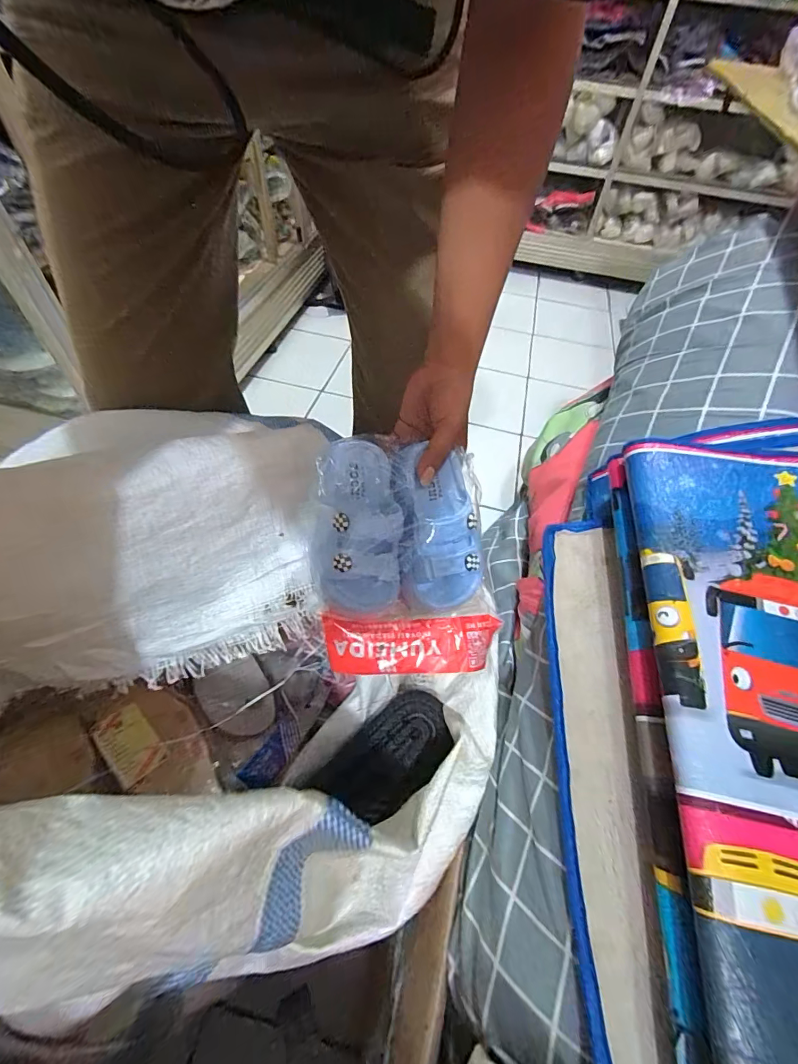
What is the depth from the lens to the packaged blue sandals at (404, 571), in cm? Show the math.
Edge pixels: (392, 438), (392, 675)
Actual size parallel to the image plane ~ 21.1 cm
Size in the image = 675 - 438 = 237 px
Focal length ~ 420 px
Distance = focal length * actual size / size in the image = 420 * 21.1 / 237 = 37.4 cm
